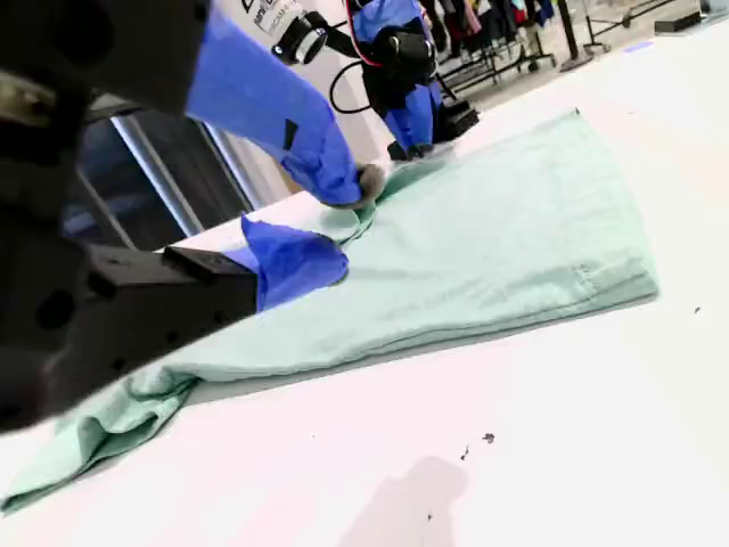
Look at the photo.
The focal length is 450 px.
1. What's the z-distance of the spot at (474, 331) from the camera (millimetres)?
298 mm
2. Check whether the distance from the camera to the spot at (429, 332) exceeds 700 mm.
No
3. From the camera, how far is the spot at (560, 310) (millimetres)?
278 mm
